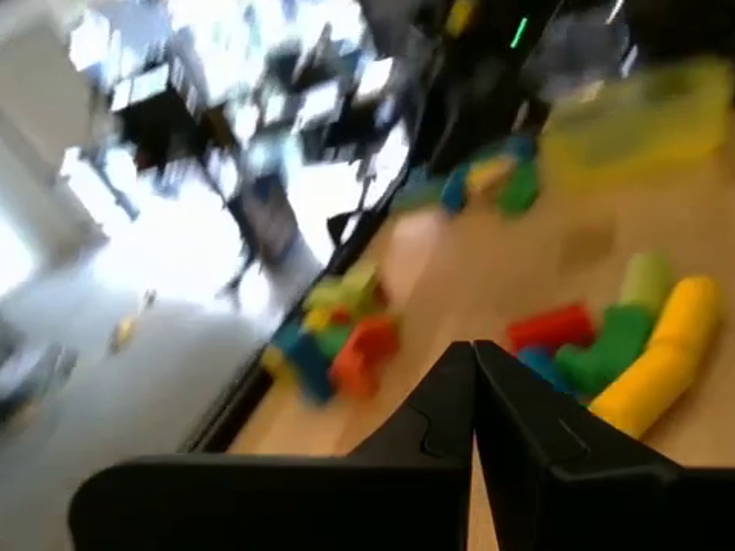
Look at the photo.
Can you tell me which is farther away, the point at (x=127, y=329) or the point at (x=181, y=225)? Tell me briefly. The point at (x=181, y=225) is further.
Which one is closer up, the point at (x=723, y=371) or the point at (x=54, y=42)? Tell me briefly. The point at (x=723, y=371) is closer.
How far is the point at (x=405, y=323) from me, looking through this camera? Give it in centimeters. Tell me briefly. Close to 44 cm.
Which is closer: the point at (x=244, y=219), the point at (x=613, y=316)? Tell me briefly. The point at (x=613, y=316) is the nearer one.
